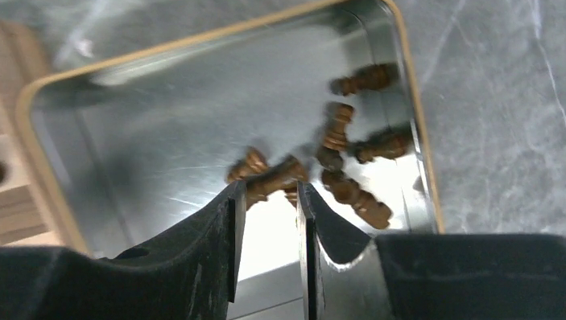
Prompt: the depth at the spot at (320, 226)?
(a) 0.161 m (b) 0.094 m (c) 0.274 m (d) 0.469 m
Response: b

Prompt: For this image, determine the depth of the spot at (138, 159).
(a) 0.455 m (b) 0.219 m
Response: b

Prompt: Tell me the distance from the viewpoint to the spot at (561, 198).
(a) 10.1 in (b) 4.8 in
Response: a

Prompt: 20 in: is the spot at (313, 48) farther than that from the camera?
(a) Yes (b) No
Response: b

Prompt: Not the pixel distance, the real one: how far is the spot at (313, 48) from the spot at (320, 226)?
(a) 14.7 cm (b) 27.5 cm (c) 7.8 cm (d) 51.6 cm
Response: a

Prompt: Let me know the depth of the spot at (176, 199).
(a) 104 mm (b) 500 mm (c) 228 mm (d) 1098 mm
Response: c

